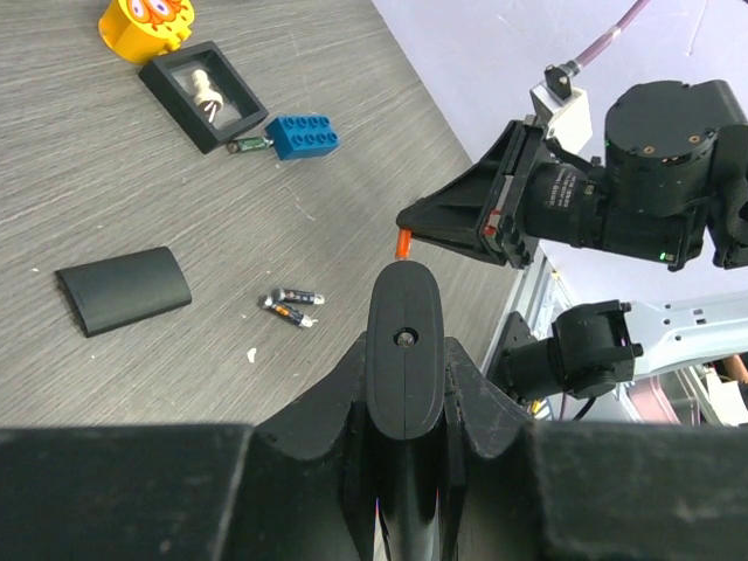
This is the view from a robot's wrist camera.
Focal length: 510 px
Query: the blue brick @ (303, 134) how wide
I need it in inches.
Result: around 1.4 inches
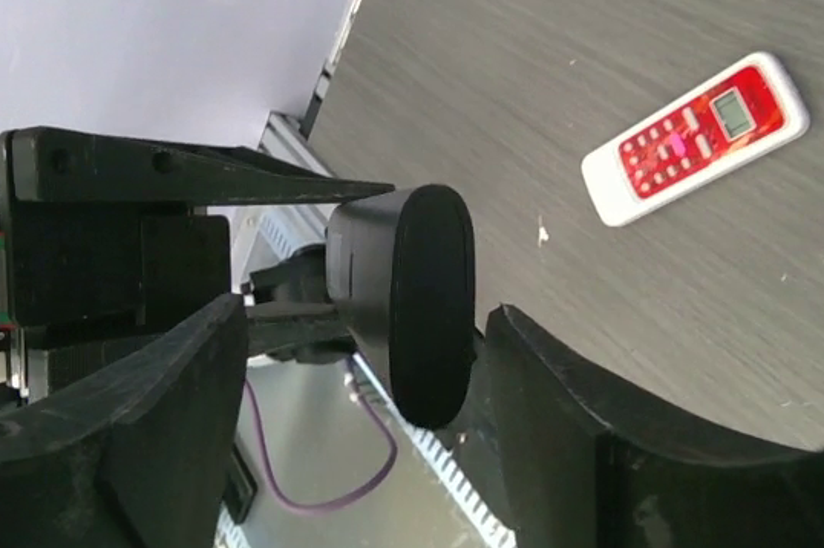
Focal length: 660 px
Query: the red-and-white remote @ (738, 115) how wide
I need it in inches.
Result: around 2.1 inches
